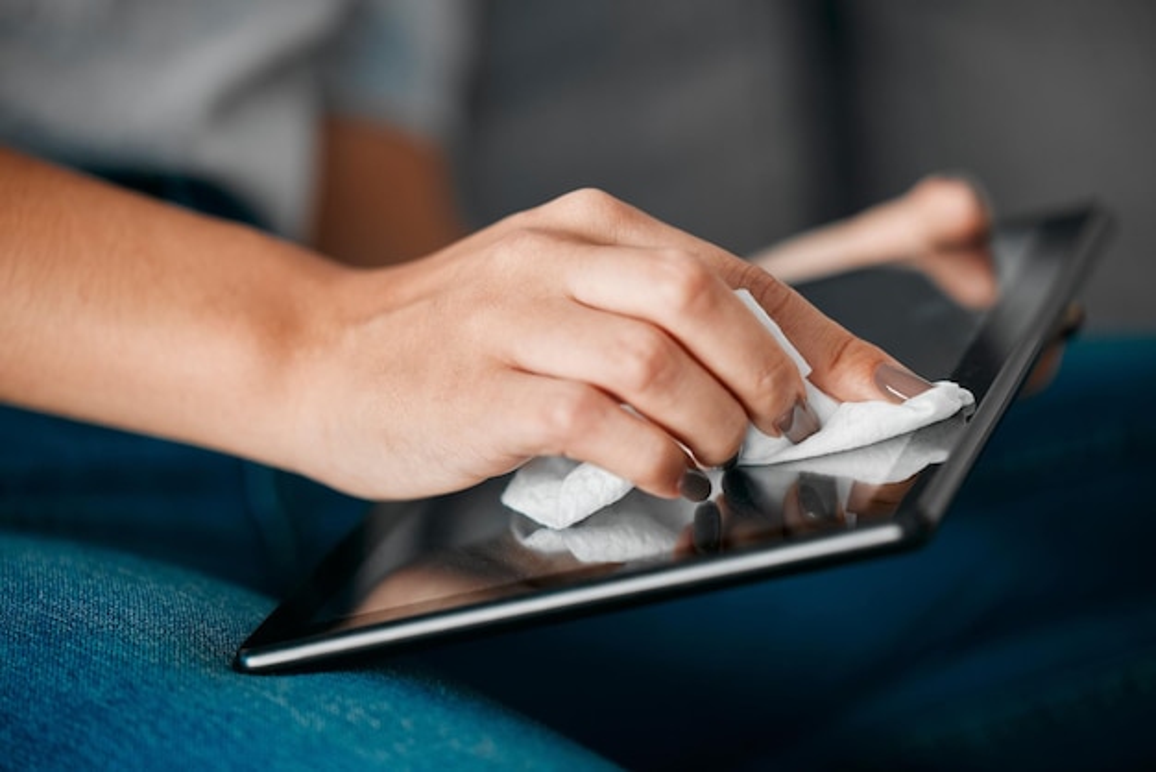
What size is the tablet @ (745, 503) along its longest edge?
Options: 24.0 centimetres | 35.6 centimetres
24.0 centimetres
